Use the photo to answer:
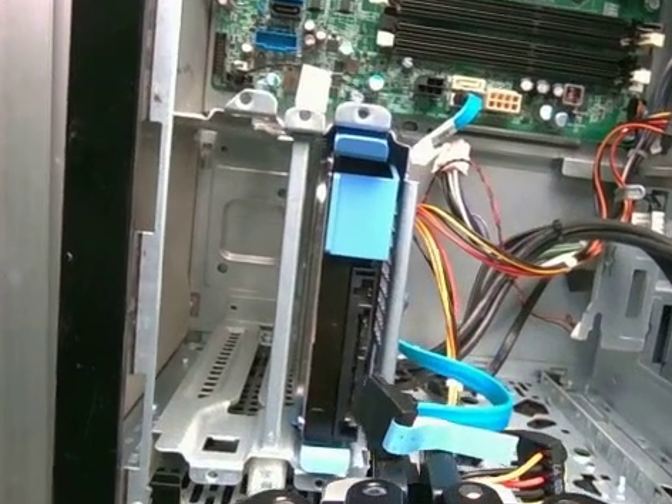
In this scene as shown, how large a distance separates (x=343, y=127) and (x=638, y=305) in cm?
20.6

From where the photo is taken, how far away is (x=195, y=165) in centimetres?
31.9

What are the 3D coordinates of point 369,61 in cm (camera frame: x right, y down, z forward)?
(1.8, -10.4, 30.5)

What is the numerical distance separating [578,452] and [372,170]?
181 mm

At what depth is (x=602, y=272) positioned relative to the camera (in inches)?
11.19

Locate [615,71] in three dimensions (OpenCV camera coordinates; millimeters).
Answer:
(156, -101, 304)

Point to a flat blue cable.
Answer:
(493,390)

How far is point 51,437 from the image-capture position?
0.358 metres

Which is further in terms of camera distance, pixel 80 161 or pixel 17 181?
pixel 17 181

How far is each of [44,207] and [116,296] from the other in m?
0.205

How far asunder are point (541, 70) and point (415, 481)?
24.8 centimetres

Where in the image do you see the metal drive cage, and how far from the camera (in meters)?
(232,366), 0.276 meters

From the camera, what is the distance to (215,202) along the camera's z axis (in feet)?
1.093

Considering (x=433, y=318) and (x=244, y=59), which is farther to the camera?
(x=433, y=318)

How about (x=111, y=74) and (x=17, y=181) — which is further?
(x=17, y=181)

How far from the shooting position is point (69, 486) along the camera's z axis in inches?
6.89

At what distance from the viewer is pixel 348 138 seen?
0.555 ft

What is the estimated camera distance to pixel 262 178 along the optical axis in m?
0.331

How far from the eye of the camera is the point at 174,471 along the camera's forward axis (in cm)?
18.3
